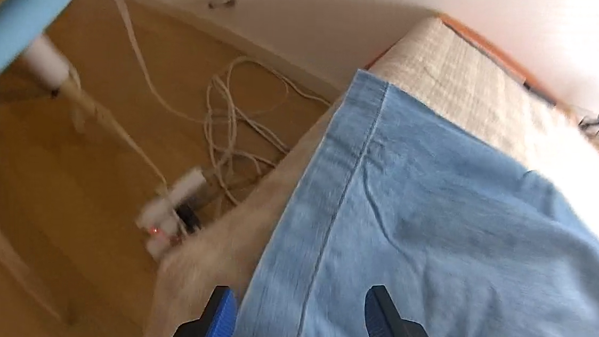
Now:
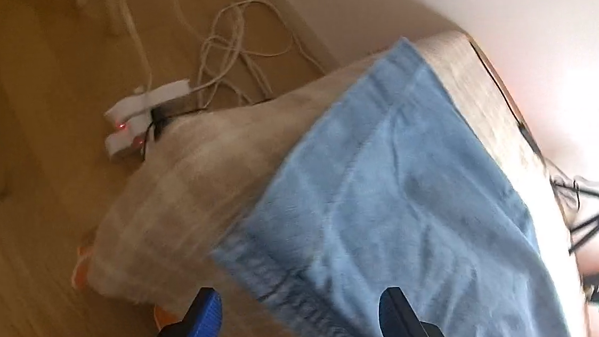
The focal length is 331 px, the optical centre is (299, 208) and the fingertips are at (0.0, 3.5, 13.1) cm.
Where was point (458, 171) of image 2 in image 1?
[455, 186]
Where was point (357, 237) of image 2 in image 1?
[345, 311]
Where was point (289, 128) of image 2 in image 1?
[261, 228]
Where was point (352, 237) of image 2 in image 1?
[339, 313]
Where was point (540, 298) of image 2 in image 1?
[587, 272]
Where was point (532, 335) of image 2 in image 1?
[587, 313]
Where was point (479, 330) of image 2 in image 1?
out of view
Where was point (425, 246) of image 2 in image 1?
[426, 288]
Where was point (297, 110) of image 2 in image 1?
[268, 202]
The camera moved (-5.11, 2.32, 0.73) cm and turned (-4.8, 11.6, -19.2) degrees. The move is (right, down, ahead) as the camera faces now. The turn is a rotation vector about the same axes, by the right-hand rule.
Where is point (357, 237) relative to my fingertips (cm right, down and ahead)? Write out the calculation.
Match in image 1: (345, 311)
Lens distortion: small
Without the rotation = (345, 311) rotated by (4.8, -11.6, 19.2) degrees = (247, 280)
Disparity in x = 247 - 357 = -110 px
Pixels from centre = 247 - 299 = -52 px
Depth = (focal length * move right - pixels from centre * move ahead) / disparity = (331 * (-5.11) - (-52) * 0.73) / (-110) = (-1691.41 - (-37.96)) / (-110) = -1653.45 / (-110) = 15.0 cm
Right of the camera = (x - centre x) * depth / focal length = (357 - 299) * 15.0 / 331 = 2.6 cm
Down from the camera = (y - centre y) * depth / focal length = (237 - 208) * 15.0 / 331 = 1.3 cm
From the fingertips = (right, down, depth) - fingertips = (2.6, 1.3, 15.0) - (0.0, 3.5, 13.1) = (2.6, -2.2, 1.9) cm
Between the fingers? no
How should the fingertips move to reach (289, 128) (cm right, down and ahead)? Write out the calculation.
Match in image 1: (261, 228)
Lens distortion: small
Without the rotation = (261, 228) rotated by (4.8, -11.6, 19.2) degrees = (192, 175)
Disparity in x = 192 - 289 = -97 px
Pixels from centre = 192 - 299 = -107 px
Depth = (focal length * move right - pixels from centre * move ahead) / disparity = (331 * (-5.11) - (-107) * 0.73) / (-97) = (-1691.41 - (-78.11)) / (-97) = -1613.3 / (-97) = 16.6 cm
Right of the camera = (x - centre x) * depth / focal length = (289 - 299) * 16.6 / 331 = -0.5 cm
Down from the camera = (y - centre y) * depth / focal length = (128 - 208) * 16.6 / 331 = -4.0 cm
From the fingertips = (right, down, depth) - fingertips = (-0.5, -4.0, 16.6) - (0.0, 3.5, 13.1) = (-0.5, -7.5, 3.5) cm
Between the fingers? no
